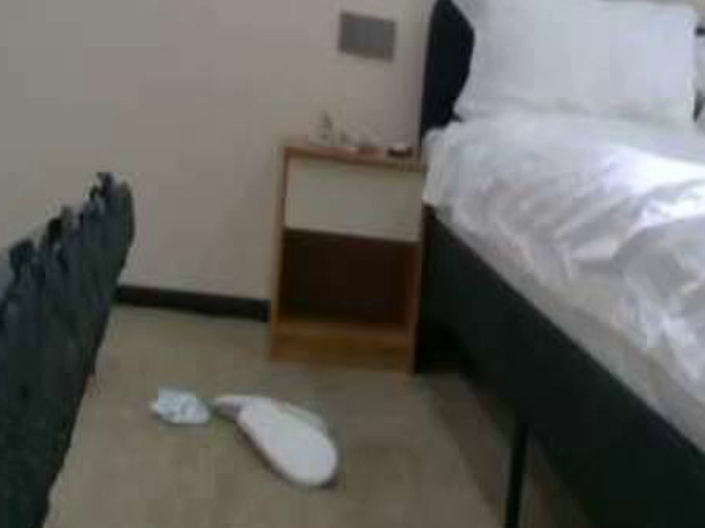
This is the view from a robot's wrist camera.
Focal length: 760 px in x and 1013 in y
Question: Judging by the image, how wide do you think the nightstand is, in m?
Answer: 0.40 m

Question: Where along the depth axis is the nightstand, counting from the camera, in m?
Answer: 2.12 m

